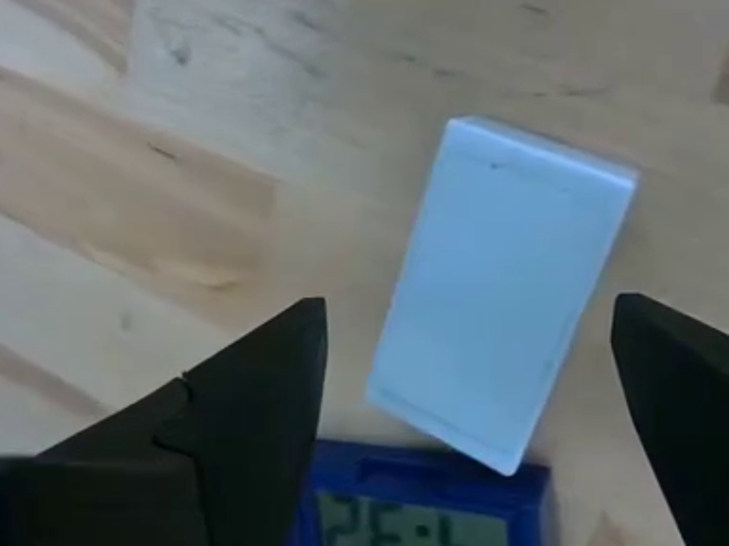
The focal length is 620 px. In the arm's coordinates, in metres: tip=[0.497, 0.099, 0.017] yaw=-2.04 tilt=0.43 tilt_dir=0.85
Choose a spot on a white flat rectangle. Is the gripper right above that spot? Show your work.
White flat rectangle: pixel (500, 291)
Where the gripper would land: (497, 321)
Offset right in the image ~ 0.000 m
Offset up in the image ~ 0.007 m
Image right, in the arm's axes = (cos(yaw), sin(yaw)) = (cos(-2.04), sin(-2.04)) = (-0.452, -0.892)
Image up, in the arm's axes = (-sin(yaw), cos(yaw)) = (0.892, -0.452)
Move = offset right * image right + offset up * image up = 0.000 * (-0.452, -0.892) + 0.007 * (0.892, -0.452) = (0.006, -0.003) m
Goal = tip + move = (0.497, 0.099) + (0.006, -0.003) = (0.503, 0.096) m
Distance to move = sqrt(0.006**2 + (-0.003)**2) = 0.007 m
Lined up (within 0.02 m)? 0.007 < 0.02, so yes
